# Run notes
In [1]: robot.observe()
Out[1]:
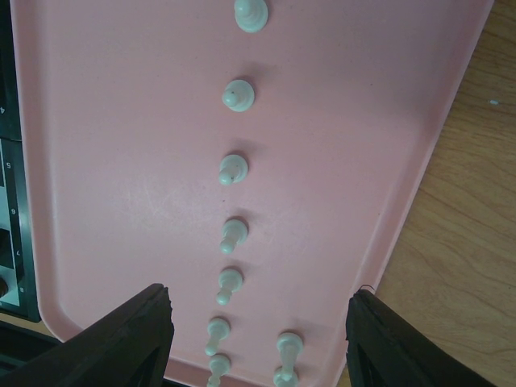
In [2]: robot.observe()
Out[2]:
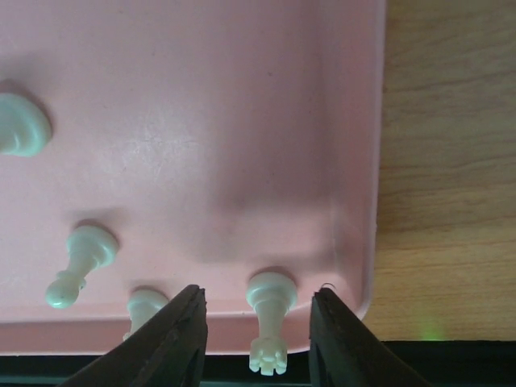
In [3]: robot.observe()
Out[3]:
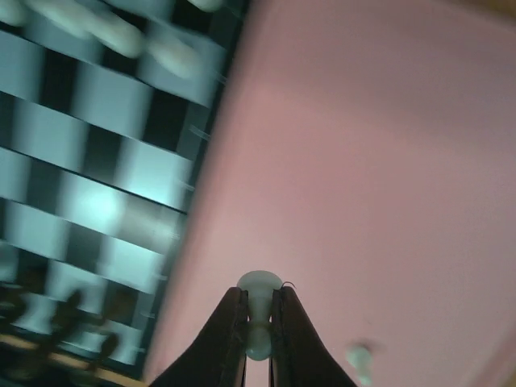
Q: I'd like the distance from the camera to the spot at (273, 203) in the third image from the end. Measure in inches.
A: 7.2 in from the camera.
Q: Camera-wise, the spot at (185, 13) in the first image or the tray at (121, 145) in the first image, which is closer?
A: The spot at (185, 13) in the first image is the nearer one.
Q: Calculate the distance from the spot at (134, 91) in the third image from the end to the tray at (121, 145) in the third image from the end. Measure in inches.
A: Roughly 1.3 in in a straight line.
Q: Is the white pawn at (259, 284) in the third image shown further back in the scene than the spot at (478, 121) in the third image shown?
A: No.
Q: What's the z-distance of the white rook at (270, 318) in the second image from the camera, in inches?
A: Its depth is about 4.0 in.
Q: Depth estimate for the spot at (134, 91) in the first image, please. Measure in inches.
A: Its depth is about 6.9 in.
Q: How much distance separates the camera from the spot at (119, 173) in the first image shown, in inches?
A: Maybe 7.6 in.
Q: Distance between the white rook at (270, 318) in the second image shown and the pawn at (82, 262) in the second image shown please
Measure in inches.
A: The distance is about 2.4 in.
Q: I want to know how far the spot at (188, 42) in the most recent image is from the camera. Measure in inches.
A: Its depth is about 6.2 in.
